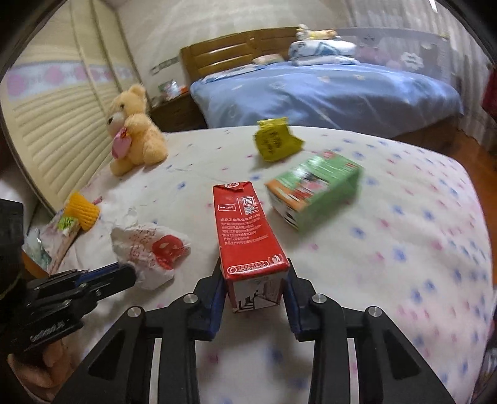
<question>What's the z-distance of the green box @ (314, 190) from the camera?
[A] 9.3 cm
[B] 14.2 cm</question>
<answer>B</answer>
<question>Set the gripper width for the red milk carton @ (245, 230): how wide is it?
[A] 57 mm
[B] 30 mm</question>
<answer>B</answer>
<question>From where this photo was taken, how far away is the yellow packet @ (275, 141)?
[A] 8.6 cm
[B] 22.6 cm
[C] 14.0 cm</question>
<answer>B</answer>
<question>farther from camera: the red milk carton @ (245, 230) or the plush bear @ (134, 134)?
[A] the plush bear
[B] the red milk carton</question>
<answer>A</answer>
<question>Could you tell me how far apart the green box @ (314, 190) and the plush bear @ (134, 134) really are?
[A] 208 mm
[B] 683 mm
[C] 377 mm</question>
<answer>C</answer>
